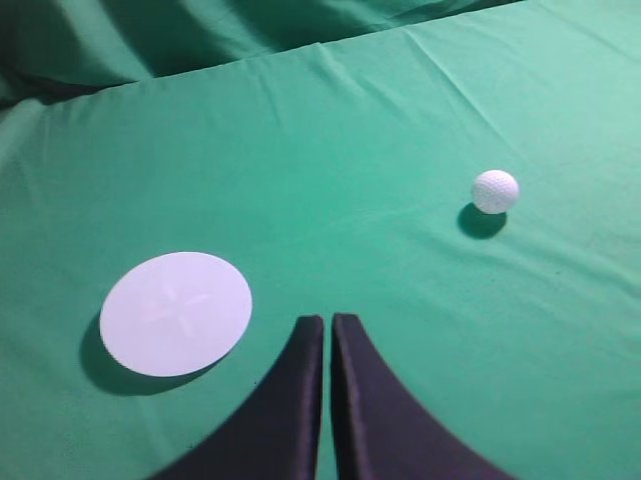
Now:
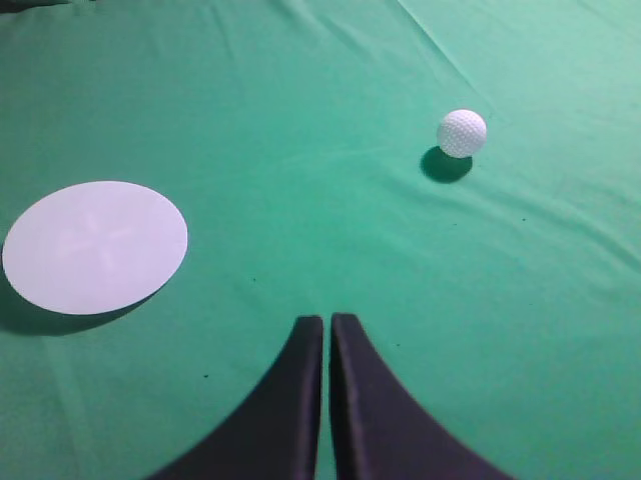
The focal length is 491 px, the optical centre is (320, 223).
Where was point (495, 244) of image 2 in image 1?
[530, 299]
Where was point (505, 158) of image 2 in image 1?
[538, 212]
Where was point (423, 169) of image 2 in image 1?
[459, 226]
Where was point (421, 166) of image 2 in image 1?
[457, 223]
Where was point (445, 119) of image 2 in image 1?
[478, 180]
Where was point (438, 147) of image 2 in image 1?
[473, 204]
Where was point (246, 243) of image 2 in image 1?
[302, 304]
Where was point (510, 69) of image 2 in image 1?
[540, 120]
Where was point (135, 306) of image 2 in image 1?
[210, 367]
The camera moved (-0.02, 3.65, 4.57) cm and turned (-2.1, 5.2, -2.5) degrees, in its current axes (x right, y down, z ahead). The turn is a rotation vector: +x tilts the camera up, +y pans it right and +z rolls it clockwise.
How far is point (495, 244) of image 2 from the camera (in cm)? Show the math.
Same point in image 1: (530, 299)
Lens distortion: small
Without the rotation = (530, 299) rotated by (2.1, -5.2, 2.5) degrees = (475, 286)
Shift in y = 286 - 244 = 42 px
Pixels from centre = 286 - 223 = 63 px
Depth = (focal length * move down - pixels from centre * move ahead) / shift = (491 * 3.65 - 63 * 4.57) / 42 = (1792.15 - 287.91) / 42 = 1504.24 / 42 = 35.8 cm
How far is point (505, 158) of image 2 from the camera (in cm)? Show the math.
Same point in image 1: (538, 212)
Lens distortion: small
Without the rotation = (538, 212) rotated by (2.1, -5.2, 2.5) degrees = (487, 203)
Shift in y = 203 - 158 = 45 px
Pixels from centre = 203 - 223 = -20 px
Depth = (focal length * move down - pixels from centre * move ahead) / shift = (491 * 3.65 - (-20) * 4.57) / 45 = (1792.15 - (-91.4)) / 45 = 1883.55 / 45 = 41.9 cm
